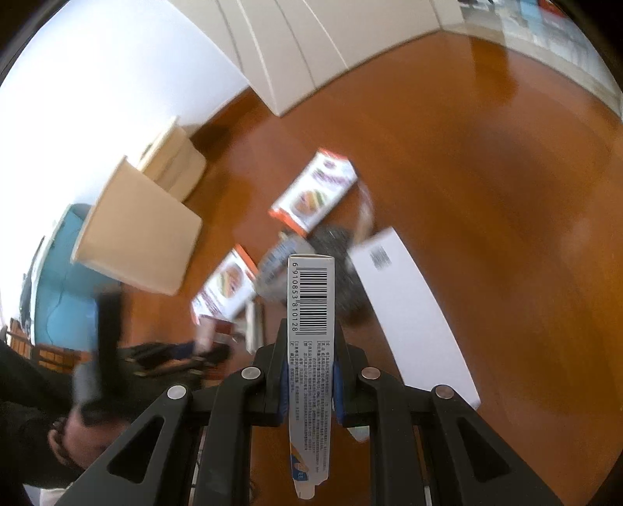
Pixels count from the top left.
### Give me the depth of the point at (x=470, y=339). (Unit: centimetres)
It's roughly 21.1 cm from the lens.

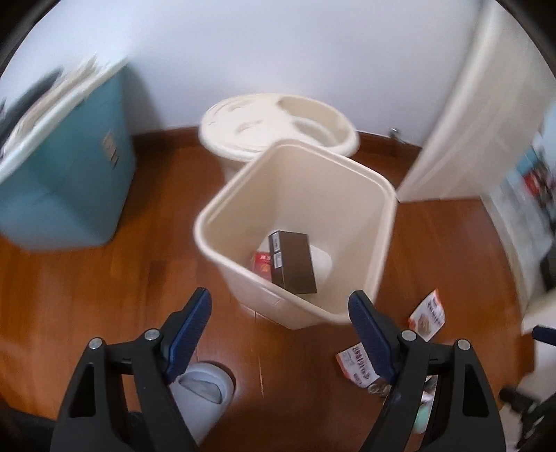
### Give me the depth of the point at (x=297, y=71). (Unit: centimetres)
It's roughly 47.6 cm from the lens.

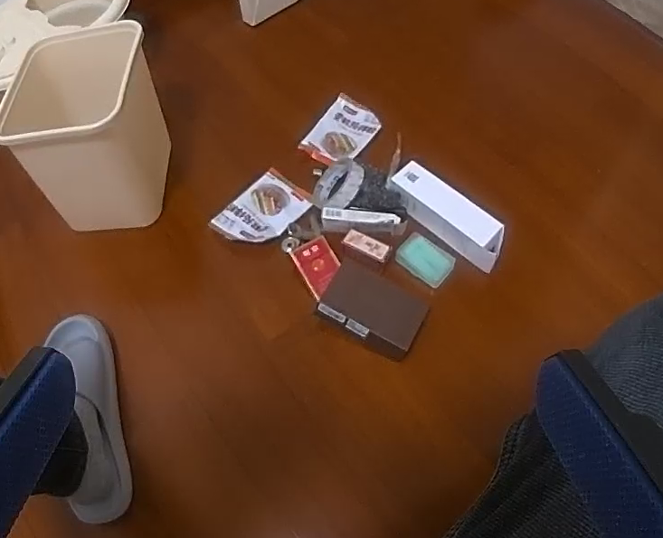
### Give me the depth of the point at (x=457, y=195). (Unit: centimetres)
It's roughly 85.2 cm from the lens.

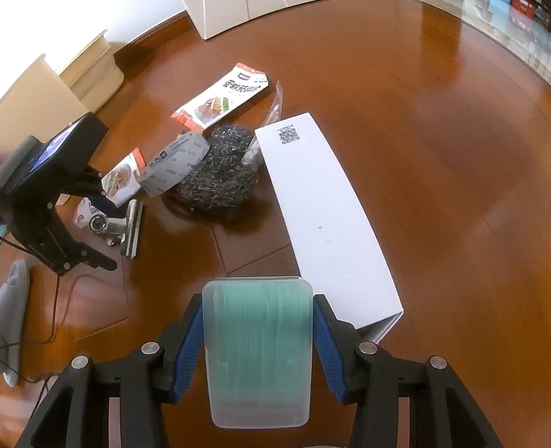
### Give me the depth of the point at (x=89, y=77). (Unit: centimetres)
It's roughly 43.4 cm from the lens.

